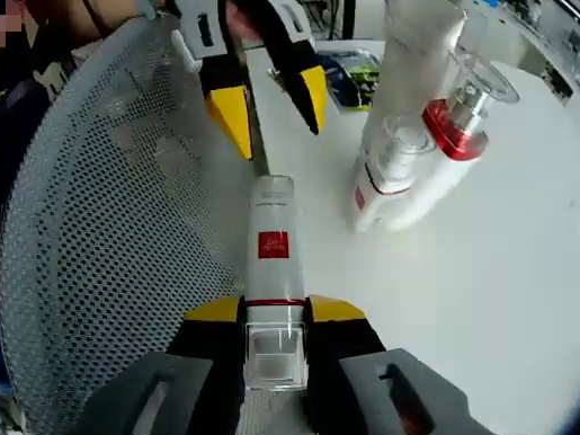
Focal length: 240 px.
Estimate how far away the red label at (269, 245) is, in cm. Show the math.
Actual size ≈ 1.4 cm
Opposite edges: (259, 245), (287, 245)
Size in pixels = 287 − 259 = 28 px
Depth = focal length × actual size / size in pixels = 240 × 1.4 / 28 = 12.0 cm
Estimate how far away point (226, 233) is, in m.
0.204
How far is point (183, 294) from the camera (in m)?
0.146
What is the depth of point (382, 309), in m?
0.174
